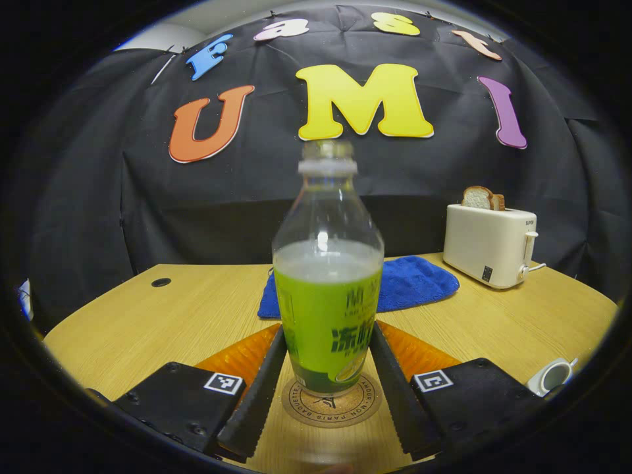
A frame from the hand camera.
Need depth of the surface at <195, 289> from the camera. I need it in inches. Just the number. 14.5
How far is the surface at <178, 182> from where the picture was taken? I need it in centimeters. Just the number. 49.8
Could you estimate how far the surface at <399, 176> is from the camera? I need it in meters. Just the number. 0.434
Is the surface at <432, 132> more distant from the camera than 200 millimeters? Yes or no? yes
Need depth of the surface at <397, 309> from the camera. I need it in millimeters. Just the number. 268
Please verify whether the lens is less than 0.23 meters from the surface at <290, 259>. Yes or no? yes
